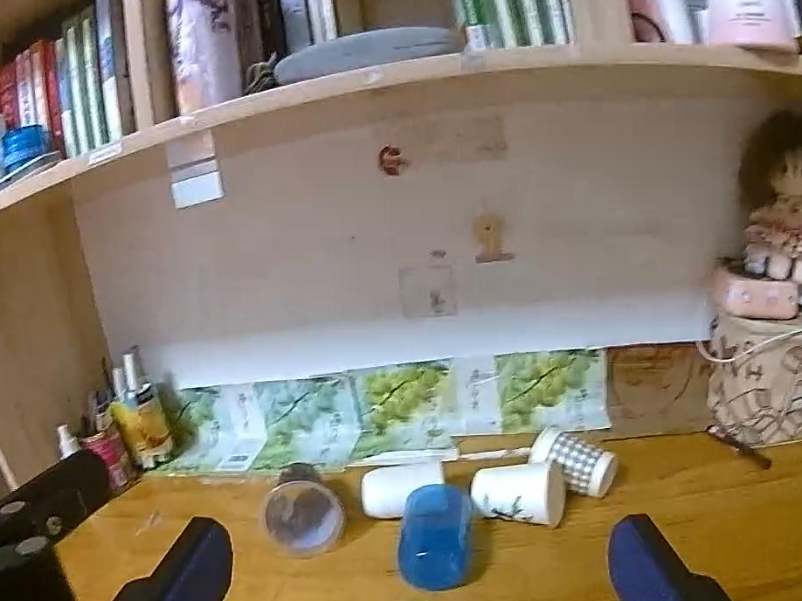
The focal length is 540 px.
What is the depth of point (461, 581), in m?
0.486
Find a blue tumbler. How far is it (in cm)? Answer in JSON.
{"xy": [436, 524], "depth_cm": 49.3}
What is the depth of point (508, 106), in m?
0.607
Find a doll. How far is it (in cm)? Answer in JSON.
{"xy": [799, 177], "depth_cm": 50.0}
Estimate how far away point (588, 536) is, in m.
0.516
